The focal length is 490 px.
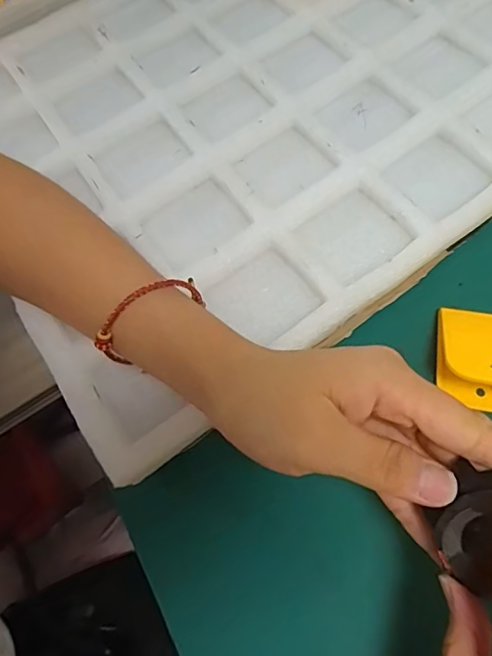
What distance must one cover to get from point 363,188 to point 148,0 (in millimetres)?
253

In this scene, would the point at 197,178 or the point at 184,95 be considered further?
the point at 184,95

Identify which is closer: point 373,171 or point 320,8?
point 373,171

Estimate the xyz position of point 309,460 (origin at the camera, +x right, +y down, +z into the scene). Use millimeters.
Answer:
(24, 45, 178)

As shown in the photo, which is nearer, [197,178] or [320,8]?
[197,178]

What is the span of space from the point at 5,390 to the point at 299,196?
291 mm

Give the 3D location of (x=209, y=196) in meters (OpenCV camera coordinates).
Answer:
(-0.021, -0.087, 0.307)

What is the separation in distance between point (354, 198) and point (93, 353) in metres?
0.181

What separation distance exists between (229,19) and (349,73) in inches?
4.48

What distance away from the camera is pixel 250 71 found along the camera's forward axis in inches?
13.45

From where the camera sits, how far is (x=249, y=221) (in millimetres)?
292

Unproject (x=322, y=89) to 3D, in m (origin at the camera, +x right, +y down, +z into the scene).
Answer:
(0.056, -0.171, 0.329)

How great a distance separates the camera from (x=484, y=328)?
0.267 metres

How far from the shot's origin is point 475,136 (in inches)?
11.55

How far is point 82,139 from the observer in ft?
1.118

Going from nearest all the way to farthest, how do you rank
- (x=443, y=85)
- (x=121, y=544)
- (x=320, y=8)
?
(x=443, y=85) < (x=320, y=8) < (x=121, y=544)

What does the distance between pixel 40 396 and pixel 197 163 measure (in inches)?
9.12

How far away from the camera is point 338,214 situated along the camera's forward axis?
0.971ft

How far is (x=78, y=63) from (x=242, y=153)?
16.1 cm

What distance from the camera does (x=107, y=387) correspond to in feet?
0.886

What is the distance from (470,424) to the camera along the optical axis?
172 millimetres

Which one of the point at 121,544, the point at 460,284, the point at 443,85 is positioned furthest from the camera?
the point at 121,544

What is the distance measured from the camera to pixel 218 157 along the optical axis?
315mm
